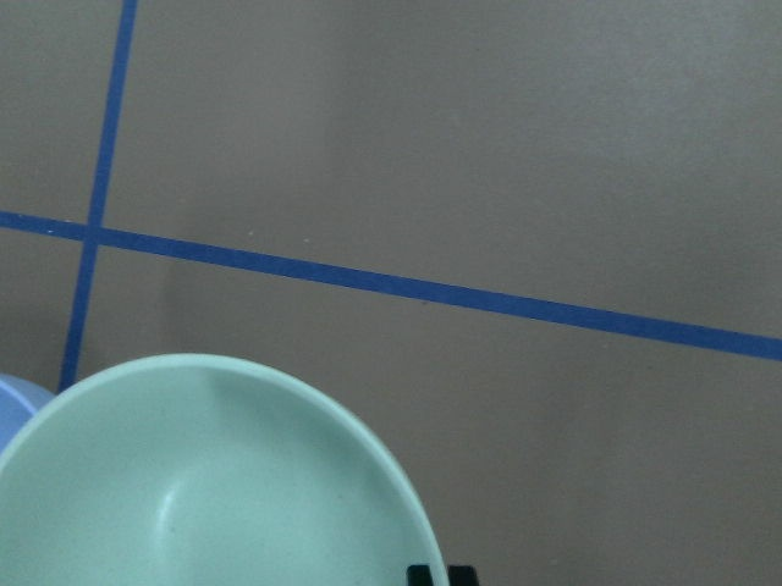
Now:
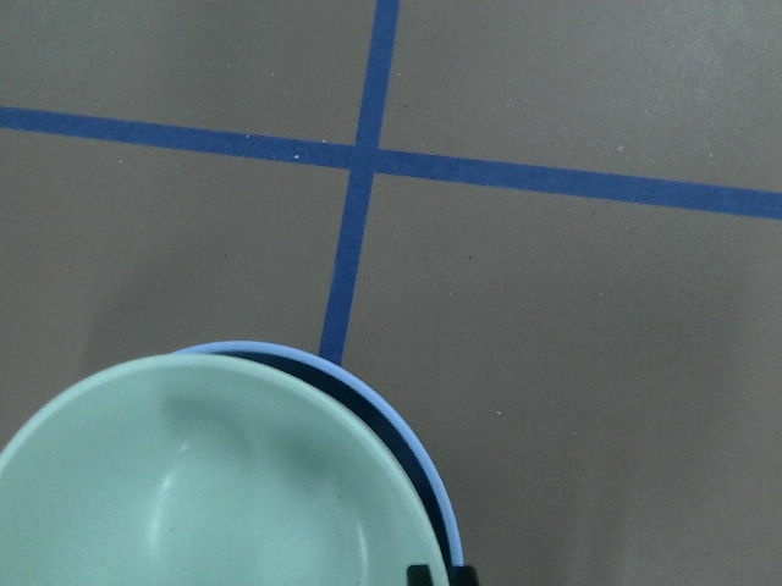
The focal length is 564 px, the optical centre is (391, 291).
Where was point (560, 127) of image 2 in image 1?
[215, 217]
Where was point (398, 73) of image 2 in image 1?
[117, 175]
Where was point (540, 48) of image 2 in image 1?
[206, 160]
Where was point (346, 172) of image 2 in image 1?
[80, 243]
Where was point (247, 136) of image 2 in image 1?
[21, 216]
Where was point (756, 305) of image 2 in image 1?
[327, 345]
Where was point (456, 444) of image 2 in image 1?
hidden
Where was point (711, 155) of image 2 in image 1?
[307, 240]
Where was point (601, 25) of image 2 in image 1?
[245, 144]
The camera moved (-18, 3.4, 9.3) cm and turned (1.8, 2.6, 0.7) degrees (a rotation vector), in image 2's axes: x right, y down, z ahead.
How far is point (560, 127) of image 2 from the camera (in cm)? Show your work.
In image 1: (215, 217)
Lens distortion: small
With the camera's turn undone = (215, 217) rotated by (-1.8, -2.6, -0.7) degrees = (186, 236)
Disparity in x = 186 - 560 = -374 px
Pixels from centre = 186 - 391 = -205 px
Depth = (focal length × move right - pixels from centre × move ahead) / disparity = (564 × (-18) - (-205) × 9.3) / (-374) = (-10152 - (-1906.5)) / (-374) = -8245.5 / (-374) = 22.0 cm
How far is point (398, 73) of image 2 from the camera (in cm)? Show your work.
In image 1: (117, 175)
Lens distortion: small
With the camera's turn undone = (117, 175) rotated by (-1.8, -2.6, -0.7) degrees = (85, 194)
Disparity in x = 85 - 398 = -313 px
Pixels from centre = 85 - 391 = -306 px
Depth = (focal length × move right - pixels from centre × move ahead) / disparity = (564 × (-18) - (-306) × 9.3) / (-313) = (-10152 - (-2845.8)) / (-313) = -7306.2 / (-313) = 23.3 cm
